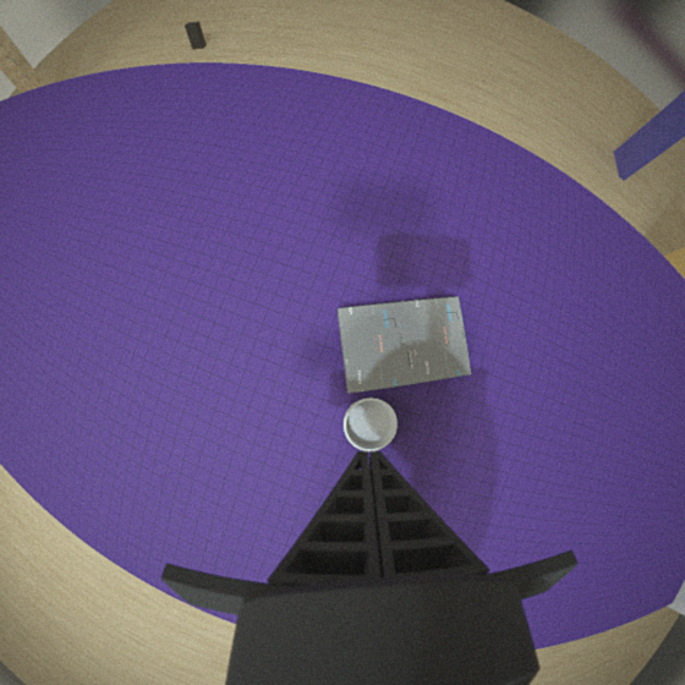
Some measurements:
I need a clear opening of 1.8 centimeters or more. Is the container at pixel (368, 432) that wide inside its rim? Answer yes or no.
yes

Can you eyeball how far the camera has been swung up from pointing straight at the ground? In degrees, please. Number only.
8

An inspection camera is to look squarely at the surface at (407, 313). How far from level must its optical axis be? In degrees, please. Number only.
90

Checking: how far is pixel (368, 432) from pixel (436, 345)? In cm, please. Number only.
8.1

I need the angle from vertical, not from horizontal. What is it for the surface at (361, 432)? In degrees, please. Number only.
90

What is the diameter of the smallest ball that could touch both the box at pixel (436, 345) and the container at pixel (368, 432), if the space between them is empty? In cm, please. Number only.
0.6

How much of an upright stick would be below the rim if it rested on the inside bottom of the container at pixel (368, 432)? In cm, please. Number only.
1.1

